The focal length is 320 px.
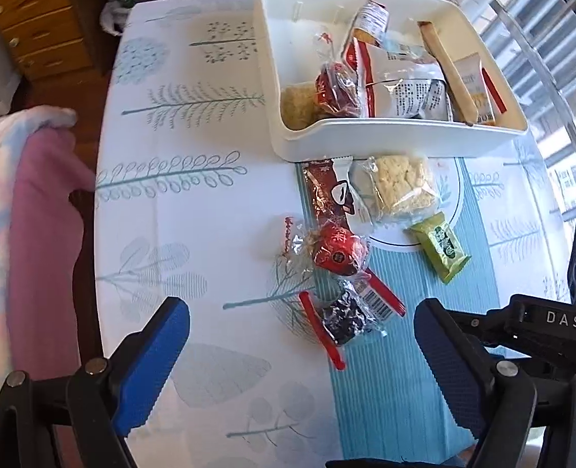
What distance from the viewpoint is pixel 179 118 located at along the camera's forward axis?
0.300 meters

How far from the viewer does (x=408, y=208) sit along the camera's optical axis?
295 millimetres

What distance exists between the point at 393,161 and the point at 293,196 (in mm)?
106

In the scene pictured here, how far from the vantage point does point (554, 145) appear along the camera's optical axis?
438 mm

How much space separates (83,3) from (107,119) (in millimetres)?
883

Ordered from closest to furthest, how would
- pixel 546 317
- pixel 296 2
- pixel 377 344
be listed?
pixel 546 317
pixel 377 344
pixel 296 2

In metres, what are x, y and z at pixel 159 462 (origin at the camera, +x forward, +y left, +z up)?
(0.213, 0.117, -0.209)

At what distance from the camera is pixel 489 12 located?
0.487m

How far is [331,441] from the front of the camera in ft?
0.808

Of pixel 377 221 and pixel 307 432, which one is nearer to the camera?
pixel 307 432

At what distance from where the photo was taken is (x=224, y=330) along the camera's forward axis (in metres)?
0.259

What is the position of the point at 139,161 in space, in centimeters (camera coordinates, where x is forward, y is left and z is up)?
(28.1, 14.8, 7.0)

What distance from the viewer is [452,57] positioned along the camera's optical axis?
0.380m

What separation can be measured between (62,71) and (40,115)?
0.761 m

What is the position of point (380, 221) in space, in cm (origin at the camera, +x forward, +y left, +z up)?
(31.0, -9.4, 1.2)

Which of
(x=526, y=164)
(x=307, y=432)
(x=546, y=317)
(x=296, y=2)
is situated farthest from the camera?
(x=526, y=164)

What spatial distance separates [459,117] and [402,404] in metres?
0.288

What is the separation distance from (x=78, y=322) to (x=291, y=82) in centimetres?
62.9

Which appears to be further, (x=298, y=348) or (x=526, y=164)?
(x=526, y=164)

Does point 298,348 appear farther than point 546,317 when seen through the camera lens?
Yes

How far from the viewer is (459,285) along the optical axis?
1.019ft

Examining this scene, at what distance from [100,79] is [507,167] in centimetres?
129.6

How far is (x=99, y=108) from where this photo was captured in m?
0.935
